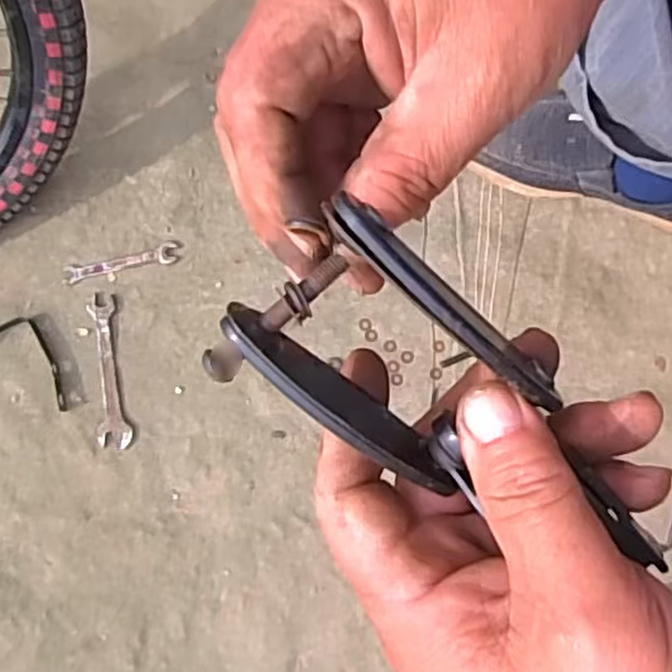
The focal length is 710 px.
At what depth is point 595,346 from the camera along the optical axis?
67.3cm

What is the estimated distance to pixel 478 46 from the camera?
18.1 cm

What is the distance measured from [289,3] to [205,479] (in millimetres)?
550

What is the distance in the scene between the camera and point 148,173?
2.364ft

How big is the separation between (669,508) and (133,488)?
488mm

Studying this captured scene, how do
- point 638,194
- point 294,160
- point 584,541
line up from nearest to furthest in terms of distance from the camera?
point 584,541 → point 294,160 → point 638,194

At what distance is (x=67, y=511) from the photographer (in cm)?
66.1

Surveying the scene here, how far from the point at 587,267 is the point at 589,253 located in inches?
0.51

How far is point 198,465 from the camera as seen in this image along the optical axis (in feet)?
2.19

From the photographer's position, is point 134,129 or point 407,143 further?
point 134,129

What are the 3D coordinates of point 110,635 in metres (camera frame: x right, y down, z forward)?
(-0.201, 0.266, 0.633)

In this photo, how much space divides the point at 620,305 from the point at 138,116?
520mm

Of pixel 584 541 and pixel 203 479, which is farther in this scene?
pixel 203 479

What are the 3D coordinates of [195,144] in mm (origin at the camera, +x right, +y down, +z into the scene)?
(-143, -194, 718)

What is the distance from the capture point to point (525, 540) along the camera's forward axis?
17.1 cm

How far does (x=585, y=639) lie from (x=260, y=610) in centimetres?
52.9

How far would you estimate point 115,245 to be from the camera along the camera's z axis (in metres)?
0.70

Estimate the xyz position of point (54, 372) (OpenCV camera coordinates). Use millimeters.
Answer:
(-272, 35, 683)

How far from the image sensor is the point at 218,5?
0.74 metres

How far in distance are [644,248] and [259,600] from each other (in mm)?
490

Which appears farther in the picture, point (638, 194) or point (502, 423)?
point (638, 194)

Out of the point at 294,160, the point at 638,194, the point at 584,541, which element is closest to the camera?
the point at 584,541

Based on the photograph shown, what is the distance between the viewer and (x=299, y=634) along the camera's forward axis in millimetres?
637
